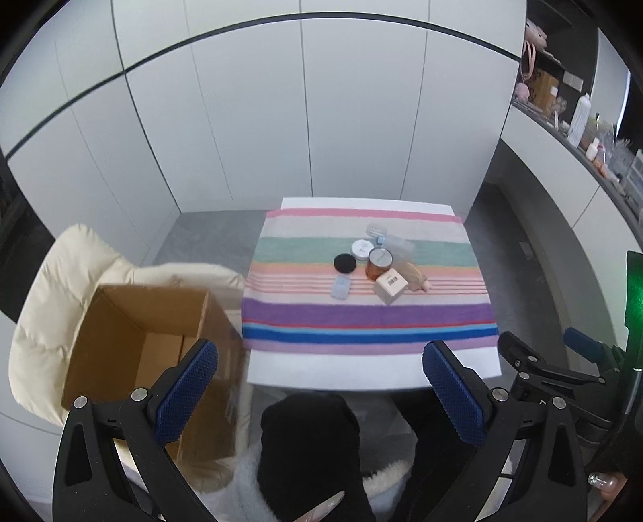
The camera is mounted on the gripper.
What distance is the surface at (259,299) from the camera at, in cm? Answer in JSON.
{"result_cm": 53.3}

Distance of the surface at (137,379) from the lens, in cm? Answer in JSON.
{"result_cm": 44.8}

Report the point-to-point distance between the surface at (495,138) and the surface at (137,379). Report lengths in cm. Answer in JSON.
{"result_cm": 160.3}

